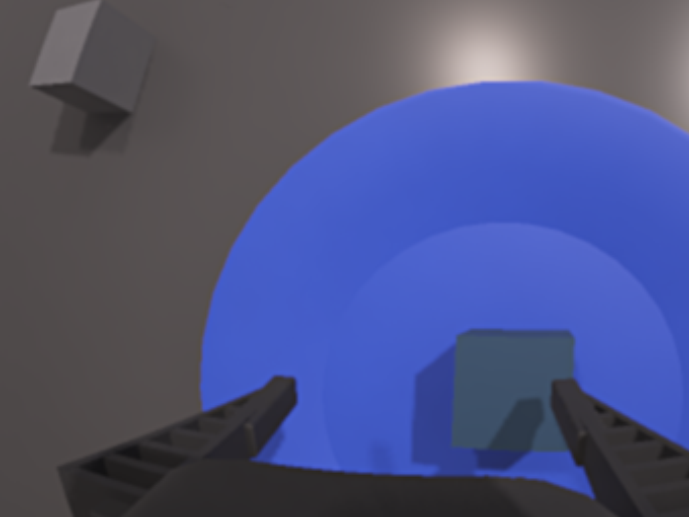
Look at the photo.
For the plate @ x=519, y=254 and the spot at x=55, y=357, whose distance to the camera is larger?
Answer:
The spot at x=55, y=357.
distance from camera to the block @ x=509, y=388? No need to be exact.
Answer:
~6 inches.
Check whether the distance from the camera to the spot at x=363, y=335 is below 13 inches.
Answer:
Yep.
